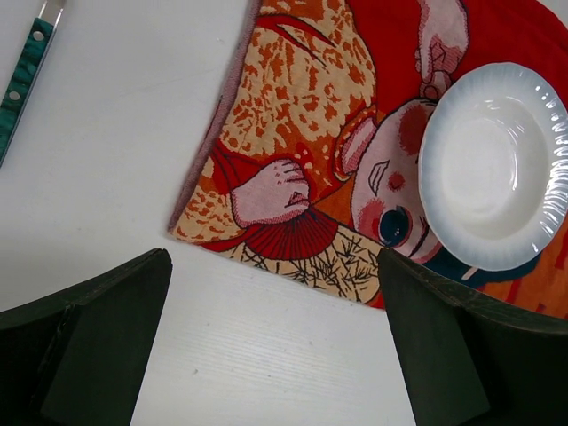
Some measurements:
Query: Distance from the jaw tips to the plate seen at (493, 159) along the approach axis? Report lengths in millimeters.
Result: Roughly 211 mm.
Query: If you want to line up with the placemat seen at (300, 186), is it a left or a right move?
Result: Right.
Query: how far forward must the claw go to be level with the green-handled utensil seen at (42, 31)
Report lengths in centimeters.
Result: Roughly 18.2 cm.
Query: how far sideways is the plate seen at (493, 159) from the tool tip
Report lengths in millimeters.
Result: Right by 239 mm.
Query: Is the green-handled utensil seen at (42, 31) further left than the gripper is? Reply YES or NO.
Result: YES.
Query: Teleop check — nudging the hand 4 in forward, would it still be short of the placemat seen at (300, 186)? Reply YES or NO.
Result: YES.
